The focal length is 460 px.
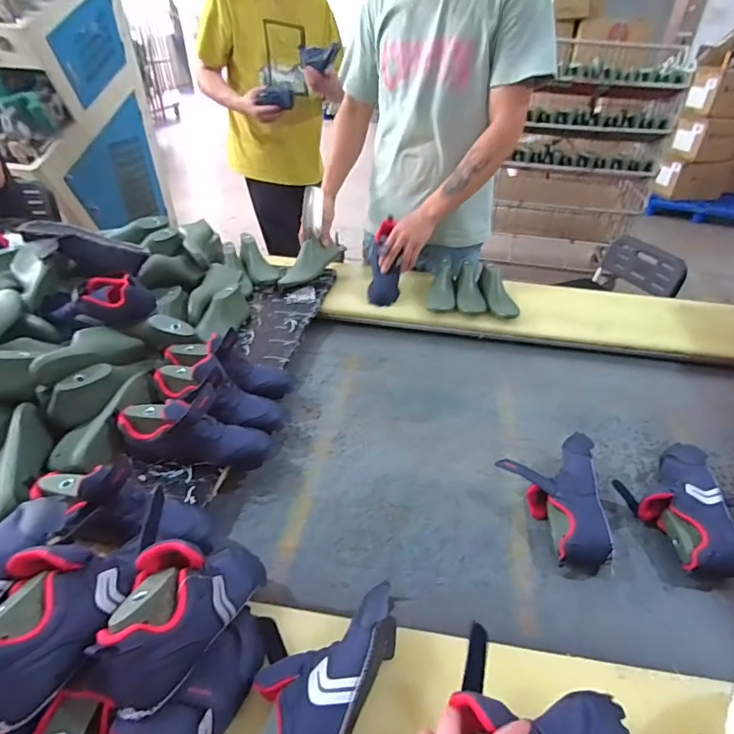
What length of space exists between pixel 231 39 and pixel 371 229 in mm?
1050

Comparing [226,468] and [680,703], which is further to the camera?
[226,468]

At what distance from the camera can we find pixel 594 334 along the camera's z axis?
114.1cm

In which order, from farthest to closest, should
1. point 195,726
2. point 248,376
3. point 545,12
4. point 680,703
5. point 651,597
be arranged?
1. point 545,12
2. point 248,376
3. point 651,597
4. point 680,703
5. point 195,726

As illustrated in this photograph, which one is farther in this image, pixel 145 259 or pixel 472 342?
pixel 472 342

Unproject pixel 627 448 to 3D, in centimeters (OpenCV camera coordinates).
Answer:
(51.1, 16.2, 85.8)

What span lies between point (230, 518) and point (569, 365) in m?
0.815

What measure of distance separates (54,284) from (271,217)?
133.7 cm

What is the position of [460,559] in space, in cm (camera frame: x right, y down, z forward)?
(14.4, 29.5, 67.4)

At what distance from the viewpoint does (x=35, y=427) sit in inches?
29.47

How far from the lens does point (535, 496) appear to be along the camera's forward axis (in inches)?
28.75

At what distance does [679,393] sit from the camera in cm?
100.5

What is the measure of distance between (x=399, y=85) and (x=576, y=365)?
0.808 metres

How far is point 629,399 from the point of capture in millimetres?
967

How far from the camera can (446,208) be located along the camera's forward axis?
1.184m

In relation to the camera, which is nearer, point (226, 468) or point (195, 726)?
point (195, 726)

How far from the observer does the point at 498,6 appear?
1.020 metres

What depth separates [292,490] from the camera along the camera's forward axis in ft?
2.561

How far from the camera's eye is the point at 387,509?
29.28 inches

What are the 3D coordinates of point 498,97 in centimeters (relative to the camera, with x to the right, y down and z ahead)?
(30.7, -61.3, 108.6)

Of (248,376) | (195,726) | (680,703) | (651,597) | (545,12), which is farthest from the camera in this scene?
(545,12)

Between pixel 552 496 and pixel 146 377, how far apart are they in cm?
71.1

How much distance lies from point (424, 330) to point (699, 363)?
691 mm
